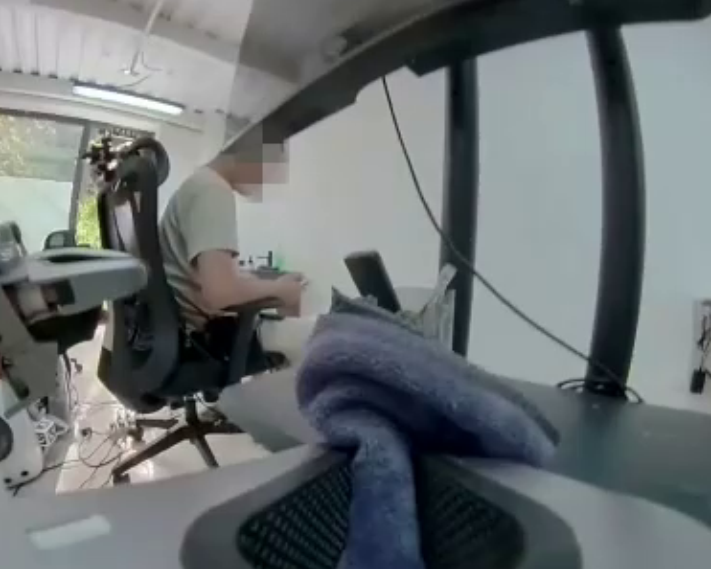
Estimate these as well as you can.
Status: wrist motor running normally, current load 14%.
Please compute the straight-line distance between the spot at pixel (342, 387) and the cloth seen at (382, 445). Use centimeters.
2.4 centimeters
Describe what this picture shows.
A bluish-purple fuzzy cloth is bunched up in the foreground, while a person in a light T-shirt sits in an office chair in a bright white-walled room.
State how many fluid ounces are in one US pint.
There are 16 US fluid ounces in one US pint.
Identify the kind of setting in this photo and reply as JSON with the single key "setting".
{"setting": "indoor workspace"}
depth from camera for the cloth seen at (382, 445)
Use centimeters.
8.7 centimeters
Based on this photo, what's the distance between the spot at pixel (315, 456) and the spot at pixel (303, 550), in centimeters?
2.9 centimeters
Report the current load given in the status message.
14%
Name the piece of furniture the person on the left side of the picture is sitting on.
It is a black office chair with armrests and a wheeled base.
